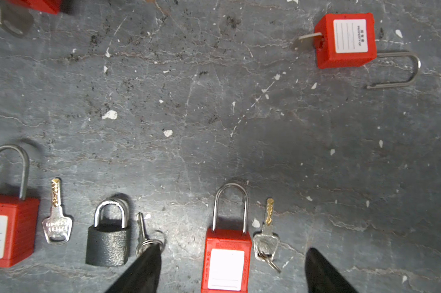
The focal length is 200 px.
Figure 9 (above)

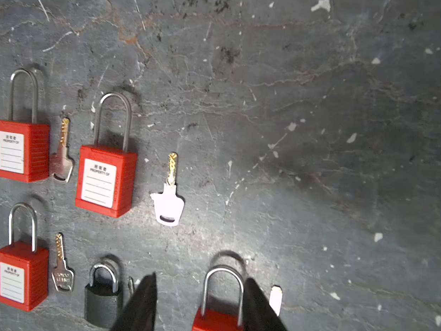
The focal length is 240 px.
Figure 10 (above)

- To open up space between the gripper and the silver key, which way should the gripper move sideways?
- Right
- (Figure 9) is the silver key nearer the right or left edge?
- Left
